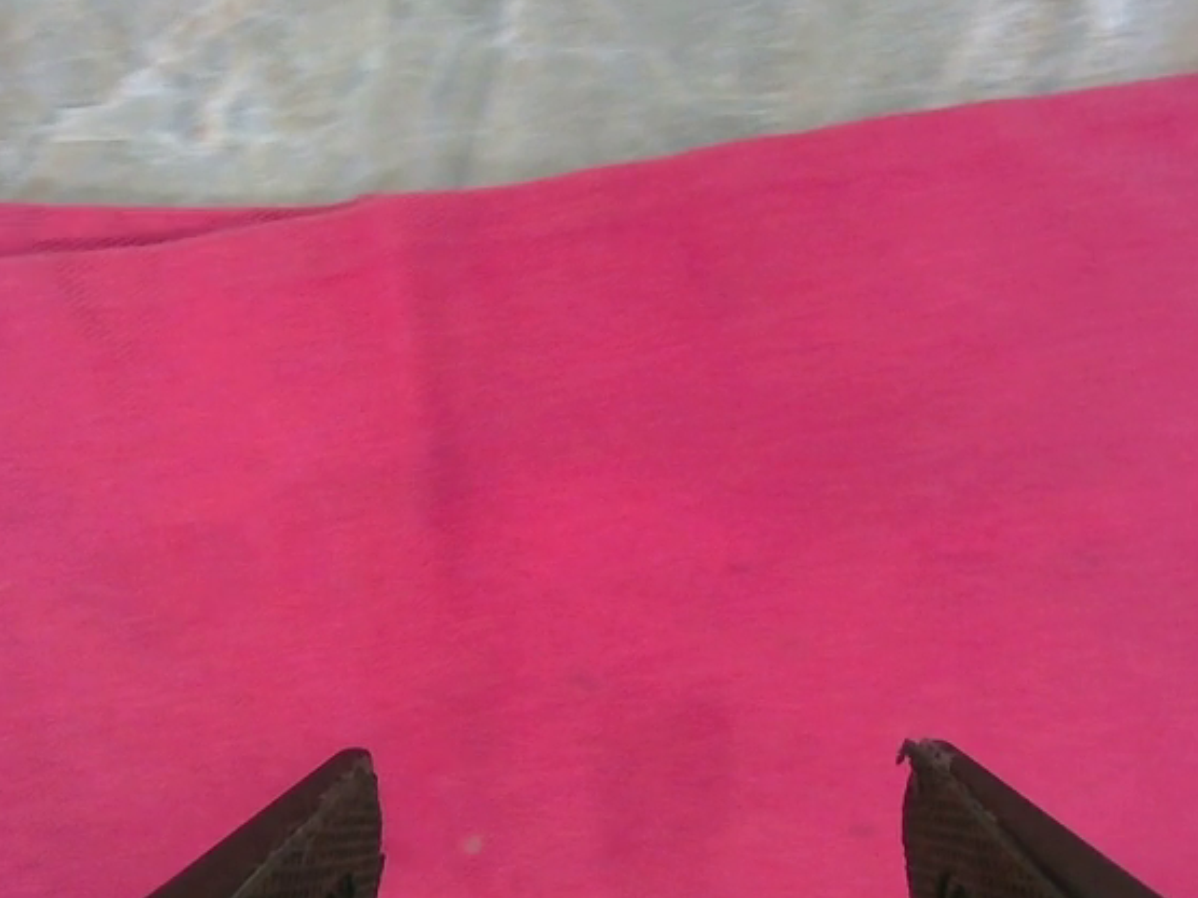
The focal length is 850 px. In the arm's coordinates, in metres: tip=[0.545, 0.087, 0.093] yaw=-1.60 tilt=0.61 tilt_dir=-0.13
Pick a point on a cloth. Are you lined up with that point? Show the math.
Cloth: at (622, 499)
Spot straight below the gripper: (615, 712)
Error right in the picture: about 0.002 m
Error up in the picture: about 0.044 m
Picture right, in the arm's axes = (cos(yaw), sin(yaw)) = (cos(-1.60), sin(-1.60)) = (-0.029, -1.000)
Picture up, in the arm's axes = (-sin(yaw), cos(yaw)) = (1.000, -0.029)
Move = error right * picture right + error up * picture up = 0.002 * (-0.029, -1.000) + 0.044 * (1.000, -0.029) = (0.044, -0.003) m
Goal = tip + move = (0.545, 0.087) + (0.044, -0.003) = (0.589, 0.084) m
Distance to move = sqrt(0.044^2 + (-0.003)^2) = 0.044 m
Lined up (within 0.02 m)? 0.044 >= 0.02, so no
